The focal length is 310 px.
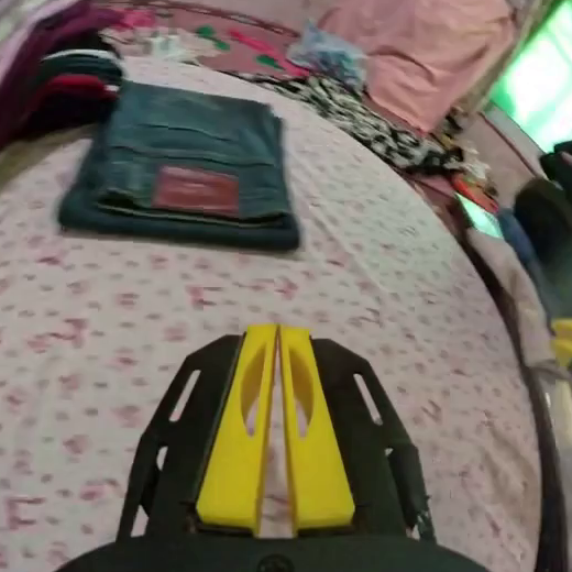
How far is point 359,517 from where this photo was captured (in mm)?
55

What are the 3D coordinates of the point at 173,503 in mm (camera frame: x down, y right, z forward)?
(47, -25, 55)

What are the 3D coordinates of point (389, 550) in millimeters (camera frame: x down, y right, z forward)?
(48, 20, 42)

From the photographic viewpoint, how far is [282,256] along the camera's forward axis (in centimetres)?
24.9

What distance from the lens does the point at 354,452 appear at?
2.72 inches

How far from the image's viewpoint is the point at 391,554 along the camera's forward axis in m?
0.041

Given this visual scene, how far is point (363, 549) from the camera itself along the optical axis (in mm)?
42

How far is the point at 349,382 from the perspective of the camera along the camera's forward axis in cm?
9.1

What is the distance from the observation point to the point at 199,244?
0.215 meters

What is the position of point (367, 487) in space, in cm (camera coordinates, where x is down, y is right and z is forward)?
(4.6, 1.9, 6.0)

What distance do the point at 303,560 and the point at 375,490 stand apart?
0.085ft

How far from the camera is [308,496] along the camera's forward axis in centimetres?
5.9

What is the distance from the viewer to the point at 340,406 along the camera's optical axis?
8.2 cm
